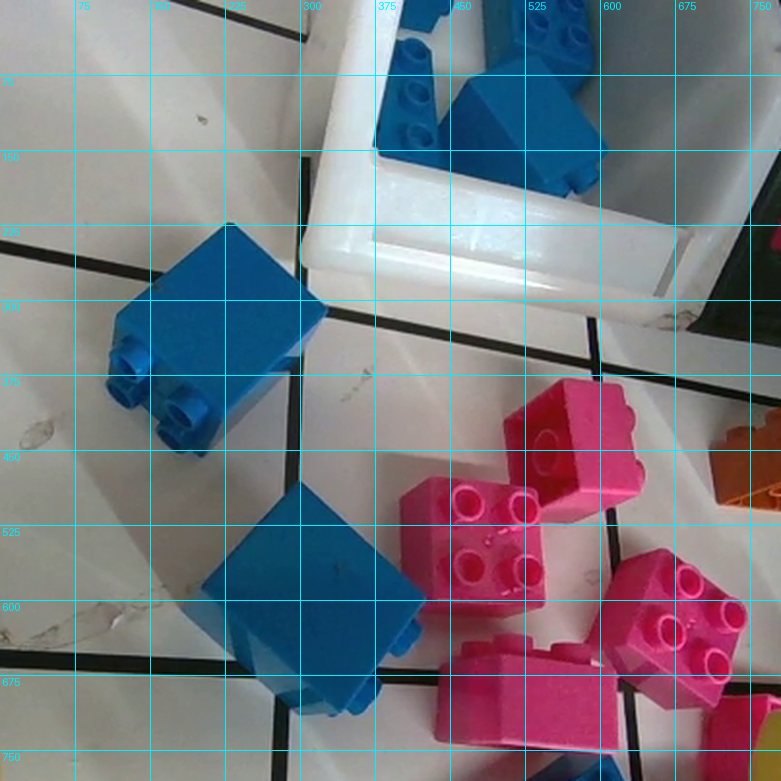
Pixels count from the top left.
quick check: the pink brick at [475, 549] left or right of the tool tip right
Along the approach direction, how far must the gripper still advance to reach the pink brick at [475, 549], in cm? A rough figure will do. 9 cm
